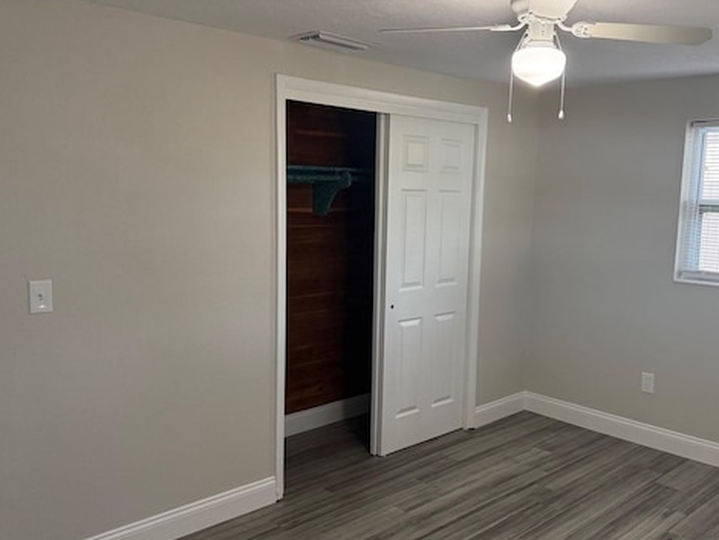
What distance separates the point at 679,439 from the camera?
4.08 metres

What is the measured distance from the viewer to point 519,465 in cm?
395

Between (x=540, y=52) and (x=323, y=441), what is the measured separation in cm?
303

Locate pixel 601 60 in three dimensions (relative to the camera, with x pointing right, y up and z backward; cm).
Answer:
(125, 108, -335)

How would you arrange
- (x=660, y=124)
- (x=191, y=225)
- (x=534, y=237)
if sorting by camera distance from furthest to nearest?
(x=534, y=237) → (x=660, y=124) → (x=191, y=225)

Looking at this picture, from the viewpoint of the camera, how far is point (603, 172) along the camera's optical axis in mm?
4340

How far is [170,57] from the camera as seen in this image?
9.54 feet

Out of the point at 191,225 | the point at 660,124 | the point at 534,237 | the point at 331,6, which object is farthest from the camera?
the point at 534,237

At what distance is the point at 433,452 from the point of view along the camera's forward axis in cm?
414

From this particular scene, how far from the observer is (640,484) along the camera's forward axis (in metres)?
3.69

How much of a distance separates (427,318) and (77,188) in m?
2.22

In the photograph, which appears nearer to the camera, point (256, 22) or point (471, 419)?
point (256, 22)

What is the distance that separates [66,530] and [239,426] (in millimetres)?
851

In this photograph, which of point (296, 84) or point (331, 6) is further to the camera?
point (296, 84)

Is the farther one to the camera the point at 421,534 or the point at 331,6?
the point at 421,534

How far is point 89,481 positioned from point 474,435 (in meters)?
2.47

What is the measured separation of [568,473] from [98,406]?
258cm

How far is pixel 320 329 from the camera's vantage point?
15.2 ft

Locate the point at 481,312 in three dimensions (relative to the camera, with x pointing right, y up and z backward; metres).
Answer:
(0.83, -0.29, -4.50)

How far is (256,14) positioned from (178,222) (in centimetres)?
95

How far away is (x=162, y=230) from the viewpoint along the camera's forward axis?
2967mm

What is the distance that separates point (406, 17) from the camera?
8.63 ft

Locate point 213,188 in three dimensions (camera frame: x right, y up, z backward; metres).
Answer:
(-0.66, 0.37, -3.11)
